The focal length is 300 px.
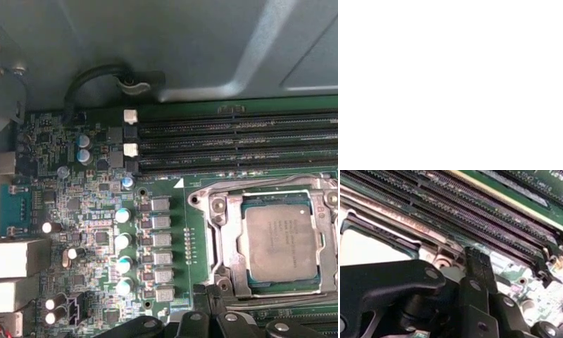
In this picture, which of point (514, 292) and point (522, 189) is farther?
point (514, 292)

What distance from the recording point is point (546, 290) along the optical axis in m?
0.167

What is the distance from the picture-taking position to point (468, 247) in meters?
0.157

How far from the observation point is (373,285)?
0.296 ft

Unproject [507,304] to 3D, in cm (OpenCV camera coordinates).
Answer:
(2.4, 2.2, 12.5)

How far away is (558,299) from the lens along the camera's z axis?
0.170m

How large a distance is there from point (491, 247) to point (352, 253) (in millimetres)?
74

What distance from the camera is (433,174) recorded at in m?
0.139

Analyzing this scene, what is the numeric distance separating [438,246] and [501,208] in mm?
38

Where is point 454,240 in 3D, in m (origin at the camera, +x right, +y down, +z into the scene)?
(0.001, -0.007, 0.156)

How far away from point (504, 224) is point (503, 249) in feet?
0.047

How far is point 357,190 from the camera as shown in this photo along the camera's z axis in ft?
0.490

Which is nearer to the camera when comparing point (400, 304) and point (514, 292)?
point (400, 304)

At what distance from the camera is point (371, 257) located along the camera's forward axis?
0.159 meters

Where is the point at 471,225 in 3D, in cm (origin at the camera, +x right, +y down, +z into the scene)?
(1.0, -1.4, 15.1)

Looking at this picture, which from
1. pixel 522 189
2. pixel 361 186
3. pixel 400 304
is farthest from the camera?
pixel 361 186

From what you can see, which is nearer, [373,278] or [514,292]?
[373,278]

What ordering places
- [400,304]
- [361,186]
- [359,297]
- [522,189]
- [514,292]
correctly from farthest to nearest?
[514,292] → [361,186] → [522,189] → [400,304] → [359,297]

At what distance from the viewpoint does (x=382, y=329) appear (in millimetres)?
105

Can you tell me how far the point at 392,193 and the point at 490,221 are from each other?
4.9cm

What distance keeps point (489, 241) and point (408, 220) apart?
0.042 m

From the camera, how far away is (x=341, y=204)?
0.487 feet
